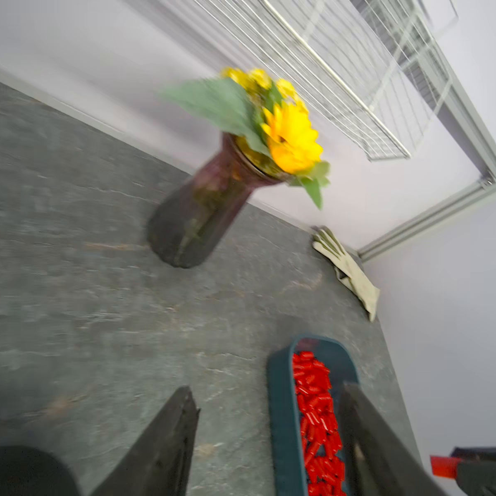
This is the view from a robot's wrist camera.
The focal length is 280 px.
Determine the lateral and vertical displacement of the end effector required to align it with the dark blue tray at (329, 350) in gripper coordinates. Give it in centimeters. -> 11.7 to the right, 28.6 down
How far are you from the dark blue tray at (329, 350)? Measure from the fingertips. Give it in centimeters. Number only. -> 42.7
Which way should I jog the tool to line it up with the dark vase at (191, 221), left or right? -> left
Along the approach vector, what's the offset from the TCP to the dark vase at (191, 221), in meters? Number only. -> 0.277
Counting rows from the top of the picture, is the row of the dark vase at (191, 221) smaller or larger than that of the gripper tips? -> smaller
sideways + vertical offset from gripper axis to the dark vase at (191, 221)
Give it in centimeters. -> 9.3 to the left, 5.2 down
